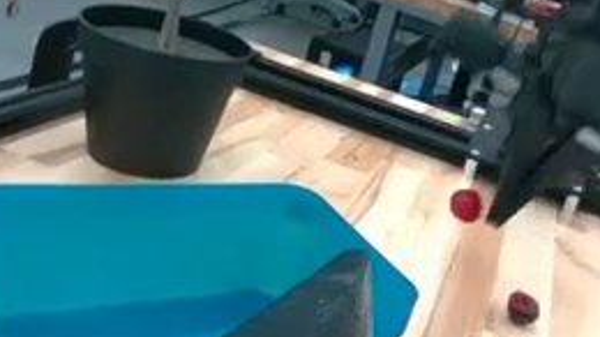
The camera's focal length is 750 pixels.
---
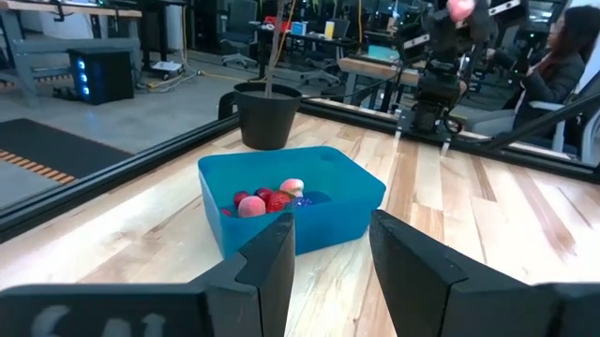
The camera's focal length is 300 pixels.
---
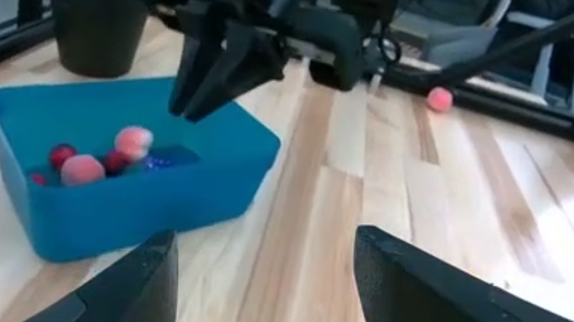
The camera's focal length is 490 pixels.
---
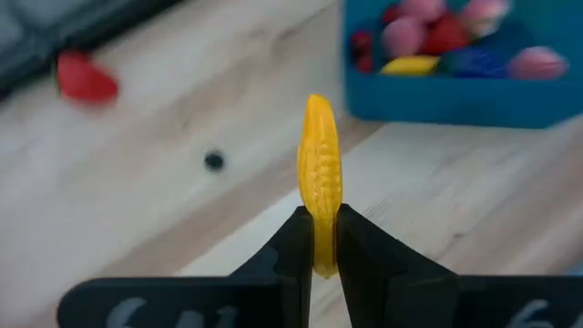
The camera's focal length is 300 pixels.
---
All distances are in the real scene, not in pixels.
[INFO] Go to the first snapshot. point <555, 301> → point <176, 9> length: 0.355 m
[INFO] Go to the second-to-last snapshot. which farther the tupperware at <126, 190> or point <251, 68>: Point <251, 68>
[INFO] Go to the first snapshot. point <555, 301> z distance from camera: 0.547 m
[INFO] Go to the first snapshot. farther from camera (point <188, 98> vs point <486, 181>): Point <486, 181>
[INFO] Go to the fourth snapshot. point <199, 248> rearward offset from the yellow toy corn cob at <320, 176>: 0.115 m
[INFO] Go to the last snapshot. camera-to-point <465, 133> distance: 0.237 m
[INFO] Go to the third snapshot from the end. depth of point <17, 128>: 2.338 m
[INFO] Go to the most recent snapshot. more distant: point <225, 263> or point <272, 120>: Point <272, 120>
